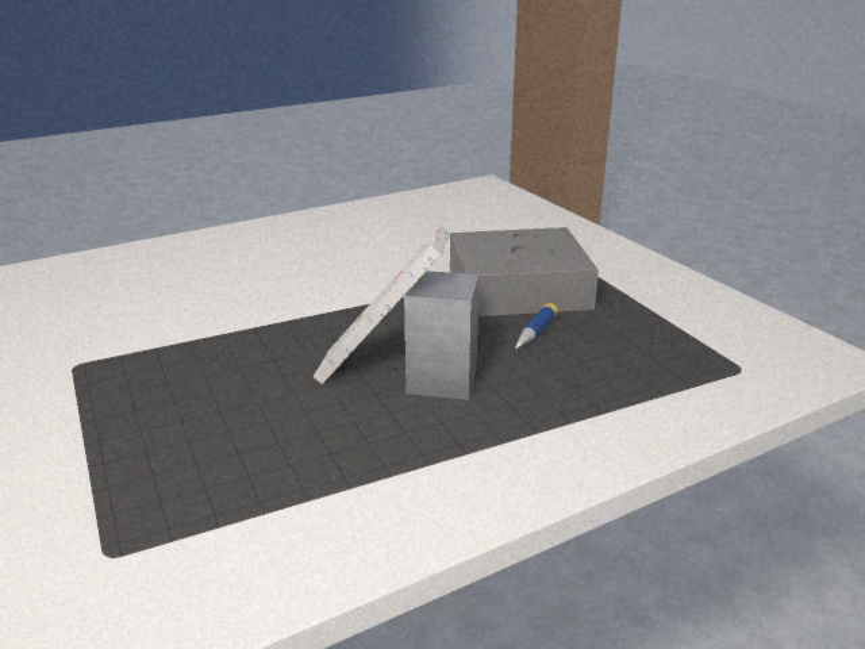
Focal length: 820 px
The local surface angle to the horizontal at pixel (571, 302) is 90 degrees.
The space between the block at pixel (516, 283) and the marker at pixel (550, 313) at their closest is 0.7 cm.
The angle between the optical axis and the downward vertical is 62 degrees.
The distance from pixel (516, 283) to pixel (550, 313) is 5.0 cm.
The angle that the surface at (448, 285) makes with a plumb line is 90 degrees.
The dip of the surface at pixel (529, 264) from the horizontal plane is 6 degrees.
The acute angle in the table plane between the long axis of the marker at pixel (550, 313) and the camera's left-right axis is 62 degrees.
